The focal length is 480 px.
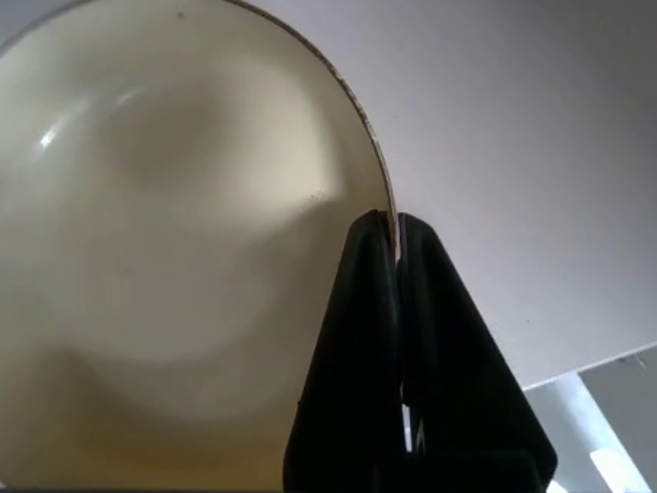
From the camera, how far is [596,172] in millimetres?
152

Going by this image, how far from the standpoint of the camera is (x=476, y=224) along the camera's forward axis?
0.162m

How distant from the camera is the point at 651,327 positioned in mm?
154

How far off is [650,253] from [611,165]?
0.106ft

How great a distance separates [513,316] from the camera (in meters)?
0.159

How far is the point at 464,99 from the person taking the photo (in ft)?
0.557

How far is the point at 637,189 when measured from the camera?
0.492 ft

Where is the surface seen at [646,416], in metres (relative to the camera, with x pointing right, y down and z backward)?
(0.242, 0.130, -0.346)

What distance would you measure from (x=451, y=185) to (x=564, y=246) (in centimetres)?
4.3

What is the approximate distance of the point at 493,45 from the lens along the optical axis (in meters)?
0.170

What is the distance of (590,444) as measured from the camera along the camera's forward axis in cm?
52.2

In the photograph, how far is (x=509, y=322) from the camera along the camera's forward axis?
160 mm

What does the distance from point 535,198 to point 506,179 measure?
12 millimetres

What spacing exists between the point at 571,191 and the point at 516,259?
29 millimetres

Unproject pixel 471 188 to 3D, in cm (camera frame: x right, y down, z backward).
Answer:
(5.0, -2.0, -16.3)

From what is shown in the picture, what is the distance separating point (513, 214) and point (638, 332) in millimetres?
58

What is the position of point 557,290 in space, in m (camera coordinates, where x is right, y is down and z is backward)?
(0.077, 0.015, -0.155)

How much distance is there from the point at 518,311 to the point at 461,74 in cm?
8.8
